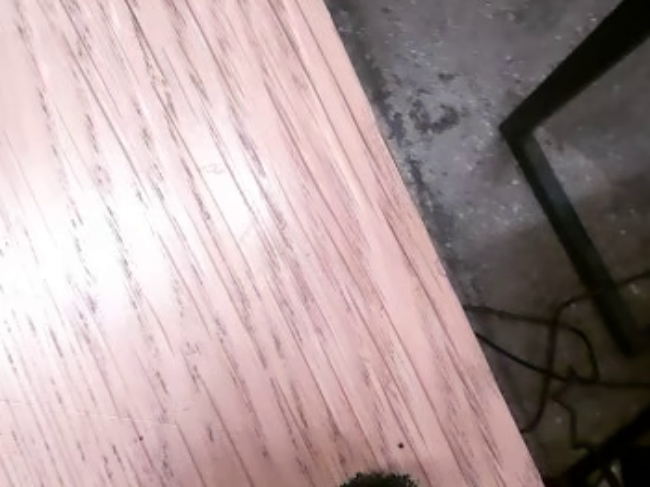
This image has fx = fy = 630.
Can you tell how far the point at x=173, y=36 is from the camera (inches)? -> 3.7
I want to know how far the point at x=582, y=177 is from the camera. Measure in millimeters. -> 503
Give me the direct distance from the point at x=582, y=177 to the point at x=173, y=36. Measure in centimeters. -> 46.3
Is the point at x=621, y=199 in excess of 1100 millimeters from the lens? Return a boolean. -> false
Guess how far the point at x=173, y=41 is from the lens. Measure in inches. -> 3.7
